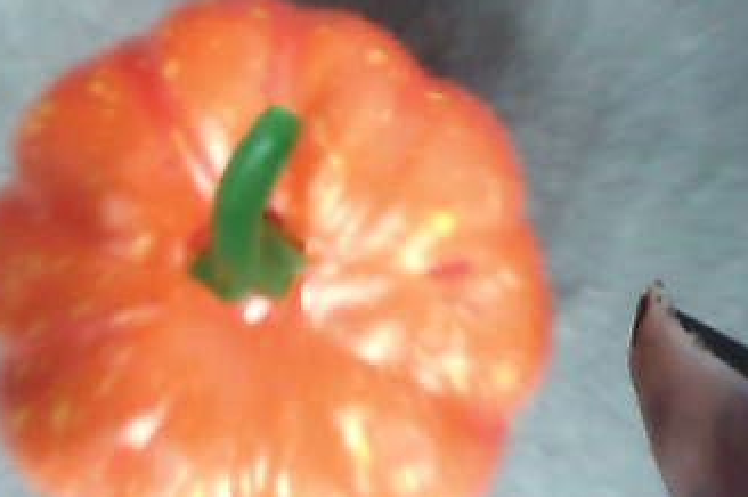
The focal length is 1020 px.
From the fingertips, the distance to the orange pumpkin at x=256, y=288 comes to 0.01 metres.
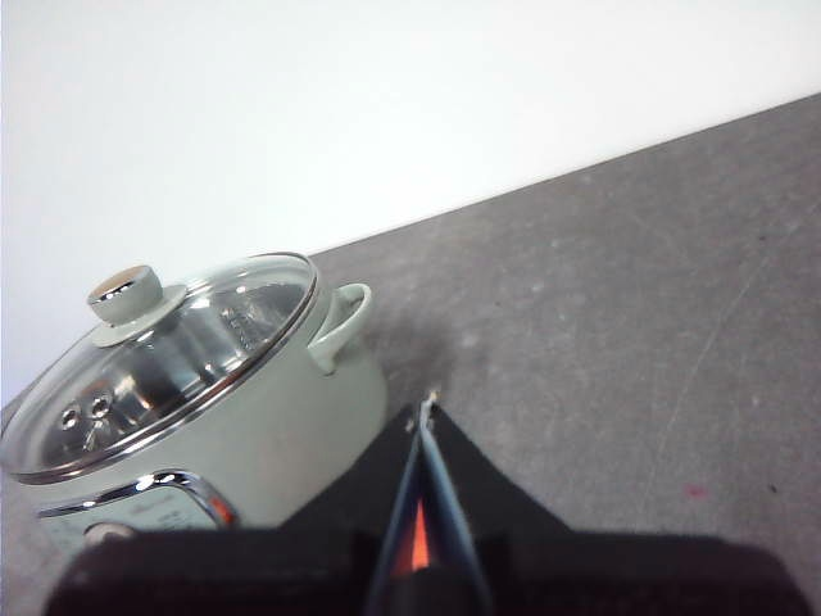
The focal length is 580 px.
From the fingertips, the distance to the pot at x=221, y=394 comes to 0.22 metres.
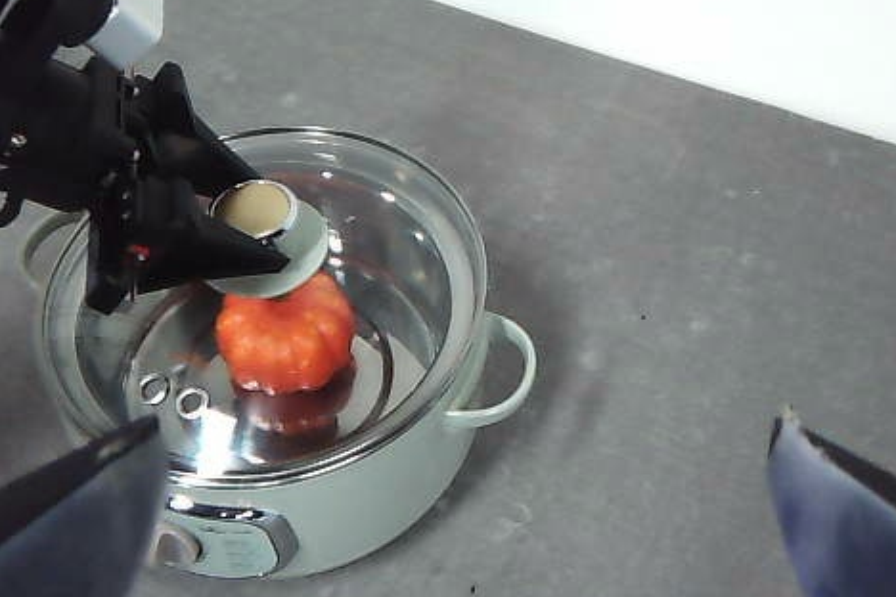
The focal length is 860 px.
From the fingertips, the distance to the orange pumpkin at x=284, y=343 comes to 0.38 metres.
